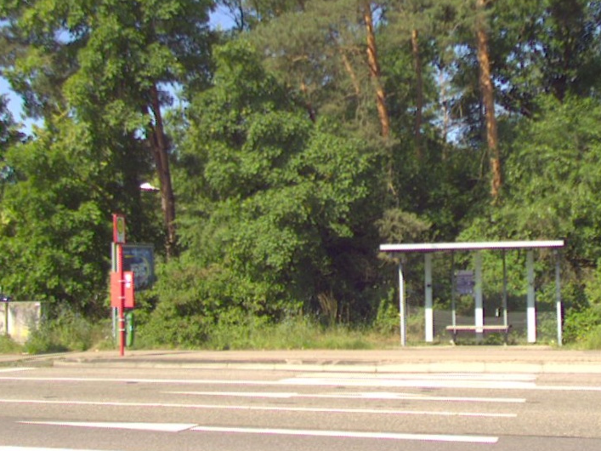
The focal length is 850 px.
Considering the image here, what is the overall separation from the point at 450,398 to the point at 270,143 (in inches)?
498

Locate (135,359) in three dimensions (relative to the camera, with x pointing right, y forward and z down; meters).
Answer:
(-3.47, 17.92, 2.76)

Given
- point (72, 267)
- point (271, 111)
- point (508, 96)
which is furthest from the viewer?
point (508, 96)

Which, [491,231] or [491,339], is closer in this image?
[491,339]

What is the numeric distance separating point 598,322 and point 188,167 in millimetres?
23820

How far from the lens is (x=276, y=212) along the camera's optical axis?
21.3m

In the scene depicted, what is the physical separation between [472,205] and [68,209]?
43.3 feet

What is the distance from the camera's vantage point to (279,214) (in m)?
20.9

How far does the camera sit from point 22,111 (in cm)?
3486

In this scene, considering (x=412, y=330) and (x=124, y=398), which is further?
(x=412, y=330)

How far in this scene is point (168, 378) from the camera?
48.3 ft

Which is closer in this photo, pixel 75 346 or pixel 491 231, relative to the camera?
pixel 75 346

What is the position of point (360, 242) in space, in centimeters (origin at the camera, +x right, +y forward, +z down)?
(192, 2666, 54)

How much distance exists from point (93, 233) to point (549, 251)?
1335 centimetres

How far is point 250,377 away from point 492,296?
9.85 m

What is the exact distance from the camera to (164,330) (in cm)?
2218

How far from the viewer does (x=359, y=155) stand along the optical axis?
22323mm

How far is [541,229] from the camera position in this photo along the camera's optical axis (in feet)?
74.7

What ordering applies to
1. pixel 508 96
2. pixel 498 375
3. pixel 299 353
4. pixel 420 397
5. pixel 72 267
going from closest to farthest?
pixel 420 397 < pixel 498 375 < pixel 299 353 < pixel 72 267 < pixel 508 96

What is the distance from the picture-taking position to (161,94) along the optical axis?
2975cm

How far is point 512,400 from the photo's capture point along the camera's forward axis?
1029 cm

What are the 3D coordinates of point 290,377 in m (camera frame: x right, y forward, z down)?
(-0.16, 14.69, 2.56)

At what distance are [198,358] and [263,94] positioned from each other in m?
8.31
